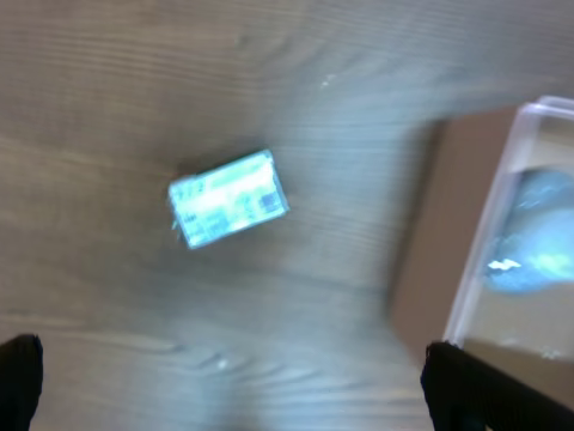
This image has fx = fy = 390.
The box near 541,333, left or right of the fingertips, and how much in mm? No need to be exact. Answer: right 275
The box near 541,333: how far in front of the fingers, along the direction the hand points in mm? No need to be exact. Just the number. Answer: 193
